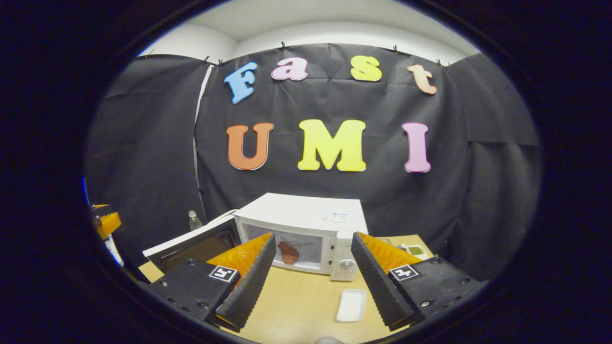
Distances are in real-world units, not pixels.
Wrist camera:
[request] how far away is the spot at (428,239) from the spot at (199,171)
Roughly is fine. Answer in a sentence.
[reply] That's roughly 172cm.
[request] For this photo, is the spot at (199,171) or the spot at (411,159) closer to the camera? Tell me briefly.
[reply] Should be the spot at (411,159).
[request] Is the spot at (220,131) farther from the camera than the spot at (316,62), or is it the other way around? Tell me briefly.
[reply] The spot at (220,131).
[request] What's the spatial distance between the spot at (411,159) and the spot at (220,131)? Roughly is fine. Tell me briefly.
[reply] Estimated: 119cm.
